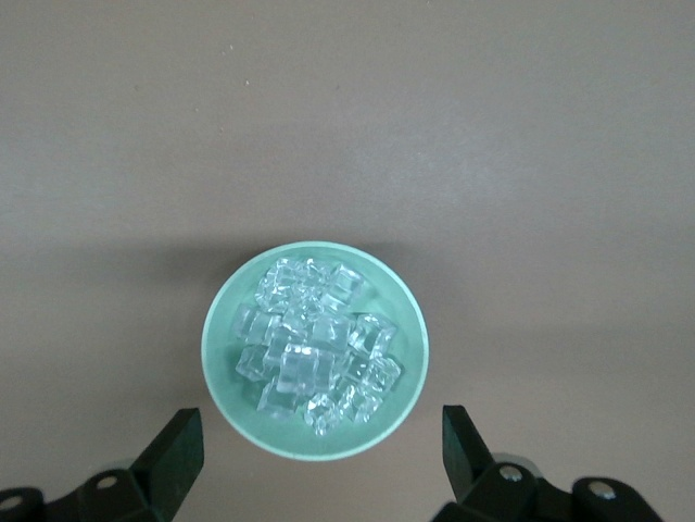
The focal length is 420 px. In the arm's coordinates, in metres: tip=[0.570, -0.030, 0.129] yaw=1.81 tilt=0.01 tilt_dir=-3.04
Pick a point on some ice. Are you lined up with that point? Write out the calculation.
Ice: at (313, 353)
Where the gripper would land: (331, 335)
Error right in the image ~ -0.012 m
Error up in the image ~ -0.011 m
Image right, in the arm's axes = (cos(yaw), sin(yaw)) = (cos(1.81), sin(1.81)) = (-0.237, 0.972)
Image up, in the arm's axes = (-sin(yaw), cos(yaw)) = (-0.972, -0.237)
Move = error right * image right + error up * image up = -0.012 * (-0.237, 0.972) + (-0.011) * (-0.972, -0.237) = (0.014, -0.009) m
Target = tip + move = (0.570, -0.030) + (0.014, -0.009) = (0.584, -0.039) m
Length of the move = sqrt(0.014**2 + (-0.009)**2) = 0.017 m
Lined up (within 0.02 m)? 0.017 < 0.02, so yes
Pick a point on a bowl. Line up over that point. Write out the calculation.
Bowl: at (219, 327)
Where the gripper would land: (331, 335)
Error right in the image ~ -0.067 m
Error up in the image ~ 0.011 m
Image right, in the arm's axes = (cos(yaw), sin(yaw)) = (cos(1.81), sin(1.81)) = (-0.237, 0.972)
Image up, in the arm's axes = (-sin(yaw), cos(yaw)) = (-0.972, -0.237)
Move = error right * image right + error up * image up = -0.067 * (-0.237, 0.972) + 0.011 * (-0.972, -0.237) = (0.005, -0.068) m
Target = tip + move = (0.570, -0.030) + (0.005, -0.068) = (0.575, -0.098) m
Length of the move = sqrt(0.005**2 + (-0.068)**2) = 0.068 m
Lined up before moving (within 0.02 m)? 0.068 >= 0.02, so no
